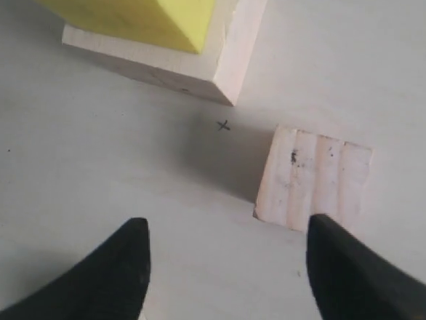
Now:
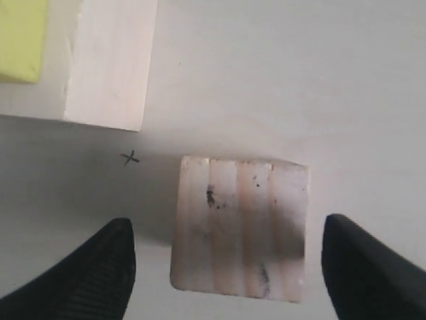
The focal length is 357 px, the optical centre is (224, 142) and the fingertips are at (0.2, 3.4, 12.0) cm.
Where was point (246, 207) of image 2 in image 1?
[320, 170]
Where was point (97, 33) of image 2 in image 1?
[237, 26]
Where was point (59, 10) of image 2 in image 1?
[222, 7]
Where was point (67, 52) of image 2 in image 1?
[223, 36]
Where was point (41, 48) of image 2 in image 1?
[206, 31]
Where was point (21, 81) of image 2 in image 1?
[191, 51]
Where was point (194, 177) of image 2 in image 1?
[284, 141]
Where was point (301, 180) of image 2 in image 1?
[365, 157]
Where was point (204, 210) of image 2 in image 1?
[287, 166]
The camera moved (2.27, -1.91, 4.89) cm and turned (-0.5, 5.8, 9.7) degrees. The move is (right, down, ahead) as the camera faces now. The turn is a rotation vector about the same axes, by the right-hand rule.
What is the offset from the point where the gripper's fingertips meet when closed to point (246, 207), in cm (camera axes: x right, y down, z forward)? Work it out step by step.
In image 1: (320, 170)
Lens distortion: small
With the camera's turn undone = (320, 170) rotated by (0.5, -5.8, -9.7) degrees = (285, 153)
Shift in y = 153 - 207 = -54 px
Pixels from centre = 153 - 142 = 11 px
Depth = (focal length × move down - pixels from centre × move ahead) / shift = (357 × (-1.91) - 11 × 4.89) / (-54) = (-681.87 - 53.79) / (-54) = -735.66 / (-54) = 13.6 cm
Right of the camera = (x - centre x) × depth / focal length = (246 - 224) × 13.6 / 357 = 0.8 cm
Down from the camera = (y - centre y) × depth / focal length = (207 - 142) × 13.6 / 357 = 2.5 cm
Offset = (right, down, depth) - fingertips = (0.8, 2.5, 13.6) - (0.2, 3.4, 12.0) = (0.6, -0.9, 1.6) cm
Would the fingertips close on that exact spot? no
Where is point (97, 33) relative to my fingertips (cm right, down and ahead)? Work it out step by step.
In image 1: (237, 26)
Lens distortion: small
With the camera's turn undone = (237, 26) rotated by (0.5, -5.8, -9.7) degrees = (181, 25)
Shift in x = 181 - 97 = 84 px
Pixels from centre = 181 - 224 = -43 px
Depth = (focal length × move right - pixels from centre × move ahead) / shift = (357 × 2.27 - (-43) × 4.89) / 84 = (810.39 - (-210.27)) / 84 = 1020.66 / 84 = 12.2 cm
Right of the camera = (x - centre x) × depth / focal length = (97 - 224) × 12.2 / 357 = -4.3 cm
Down from the camera = (y - centre y) × depth / focal length = (33 - 142) × 12.2 / 357 = -3.7 cm
Offset = (right, down, depth) - fingertips = (-4.3, -3.7, 12.2) - (0.2, 3.4, 12.0) = (-4.5, -7.1, 0.2) cm
Would the fingertips close on that exact spot? no
